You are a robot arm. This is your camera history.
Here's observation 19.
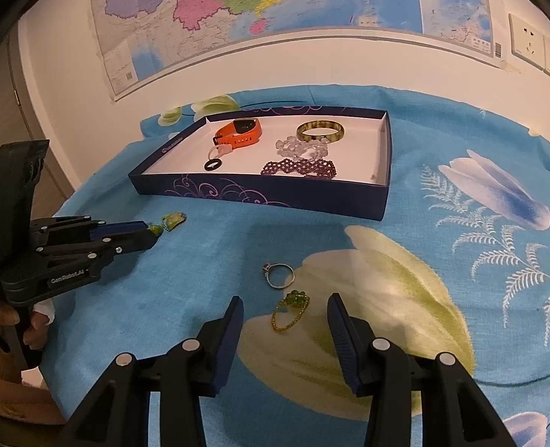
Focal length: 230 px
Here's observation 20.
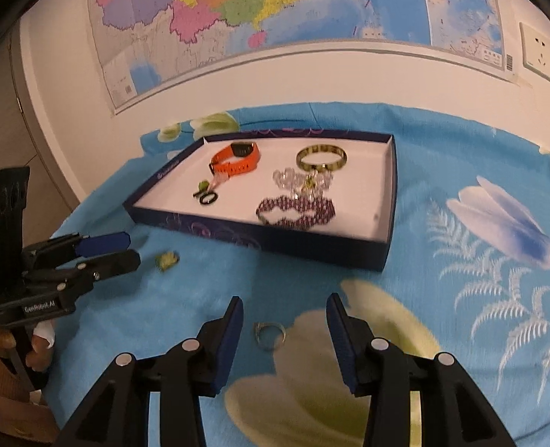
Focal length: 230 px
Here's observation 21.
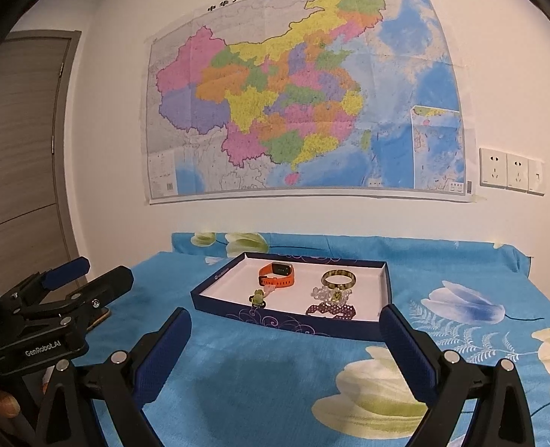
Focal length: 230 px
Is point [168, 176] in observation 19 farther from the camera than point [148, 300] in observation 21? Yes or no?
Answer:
no
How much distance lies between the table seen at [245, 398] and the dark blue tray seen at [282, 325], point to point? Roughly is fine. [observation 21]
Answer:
5 inches
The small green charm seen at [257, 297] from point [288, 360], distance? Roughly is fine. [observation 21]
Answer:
5 inches
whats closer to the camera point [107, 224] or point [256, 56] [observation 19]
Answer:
point [107, 224]
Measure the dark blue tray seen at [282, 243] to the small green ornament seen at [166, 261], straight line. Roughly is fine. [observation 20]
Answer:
4 inches
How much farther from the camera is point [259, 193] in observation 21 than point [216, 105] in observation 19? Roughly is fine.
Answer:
5 inches
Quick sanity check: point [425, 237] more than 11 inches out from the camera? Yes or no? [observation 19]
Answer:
no
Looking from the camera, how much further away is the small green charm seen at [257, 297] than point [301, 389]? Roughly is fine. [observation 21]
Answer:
6 inches
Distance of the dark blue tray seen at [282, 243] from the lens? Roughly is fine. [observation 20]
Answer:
7 inches
